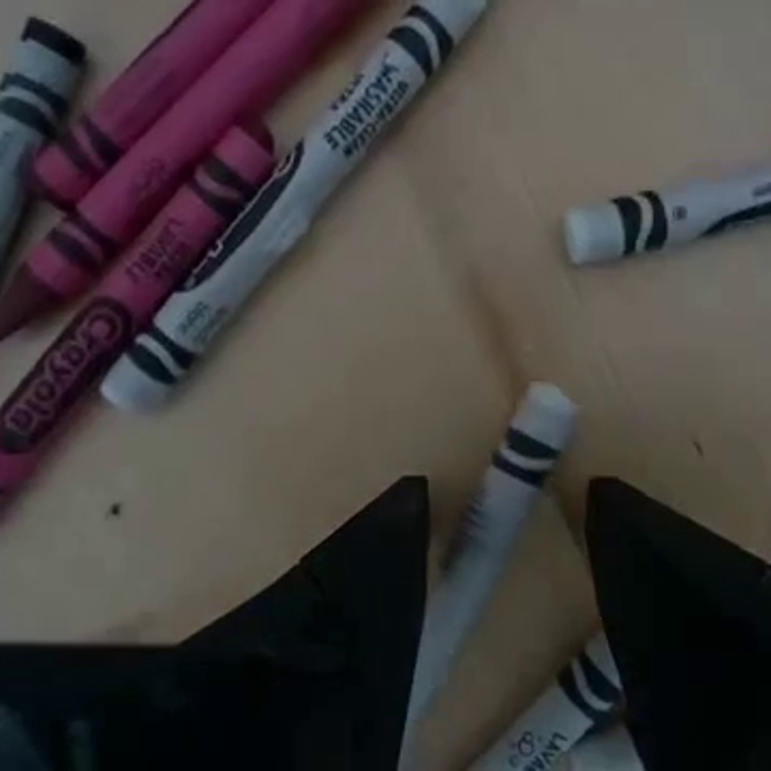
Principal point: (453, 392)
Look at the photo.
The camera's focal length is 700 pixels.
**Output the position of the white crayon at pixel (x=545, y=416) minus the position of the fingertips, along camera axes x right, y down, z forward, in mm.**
(4, -15, -2)

